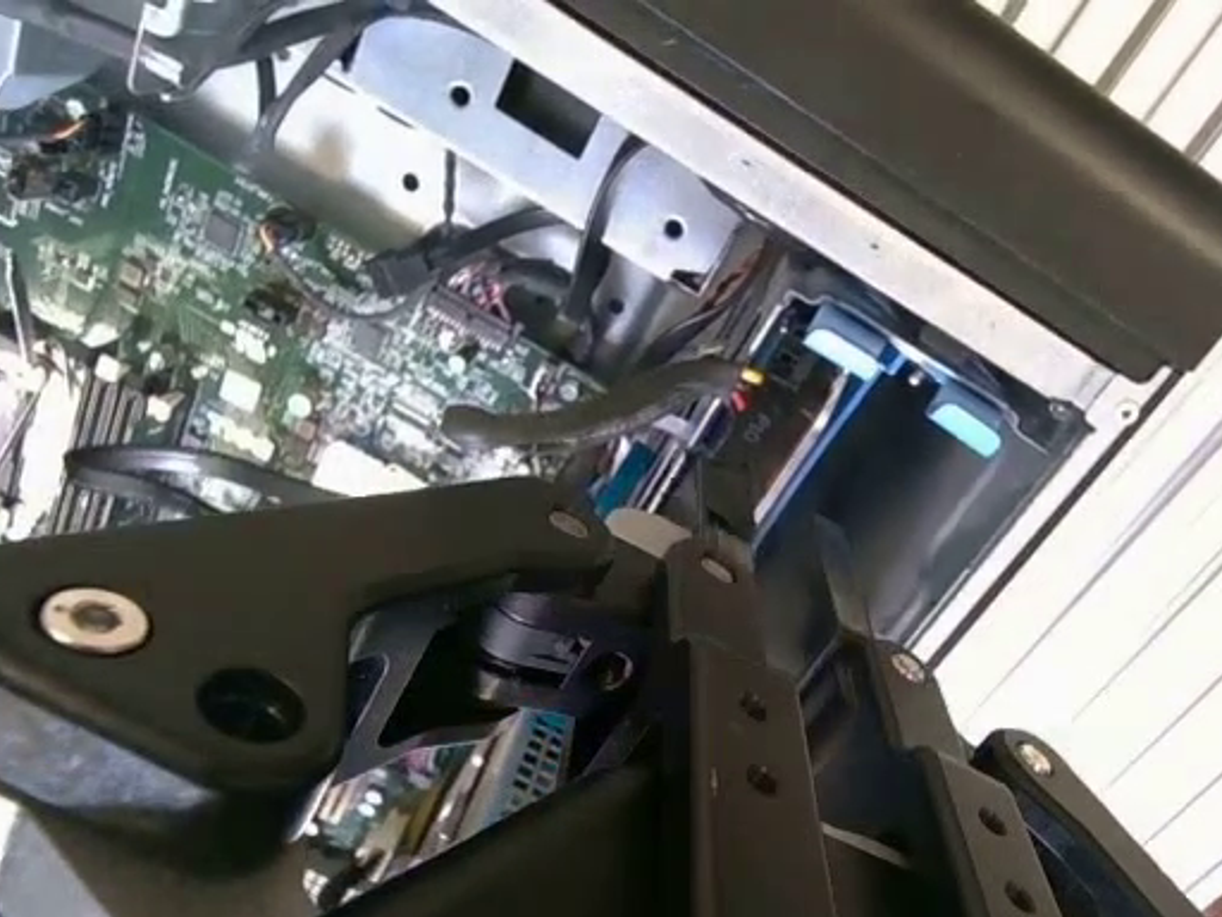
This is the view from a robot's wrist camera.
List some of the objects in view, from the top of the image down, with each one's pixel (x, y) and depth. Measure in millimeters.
- black cable: [232, 46], 199 mm
- black cable: [266, 72], 212 mm
- black cable: [435, 256], 306 mm
- black cable: [590, 266], 250 mm
- black cable: [535, 275], 320 mm
- black cable: [631, 404], 187 mm
- black cable: [127, 459], 230 mm
- black cable: [149, 490], 228 mm

